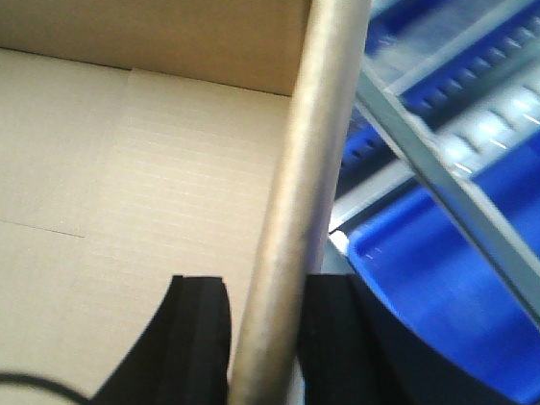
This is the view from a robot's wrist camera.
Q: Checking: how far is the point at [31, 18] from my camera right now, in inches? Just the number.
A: 11.1
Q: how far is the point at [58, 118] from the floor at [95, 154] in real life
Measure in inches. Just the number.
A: 1.6
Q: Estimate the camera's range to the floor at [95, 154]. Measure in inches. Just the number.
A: 13.0
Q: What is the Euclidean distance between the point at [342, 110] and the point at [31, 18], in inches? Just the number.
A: 9.7
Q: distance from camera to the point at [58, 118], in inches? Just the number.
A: 13.3
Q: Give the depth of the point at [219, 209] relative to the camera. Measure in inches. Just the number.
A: 12.6
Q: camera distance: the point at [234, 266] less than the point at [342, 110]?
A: No.
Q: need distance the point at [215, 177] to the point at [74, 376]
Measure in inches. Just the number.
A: 6.1
